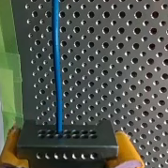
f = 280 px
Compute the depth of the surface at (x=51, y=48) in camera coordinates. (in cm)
The surface at (x=51, y=48) sits about 41.3 cm away.
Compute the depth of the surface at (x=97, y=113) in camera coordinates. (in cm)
Around 44.3 cm.
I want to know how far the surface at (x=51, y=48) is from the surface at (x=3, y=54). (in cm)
Looks like 8.1 cm.
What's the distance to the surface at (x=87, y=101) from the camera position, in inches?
About 17.1 in from the camera.
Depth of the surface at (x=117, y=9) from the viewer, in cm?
37.0 cm, roughly.
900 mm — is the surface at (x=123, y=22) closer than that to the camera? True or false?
True.
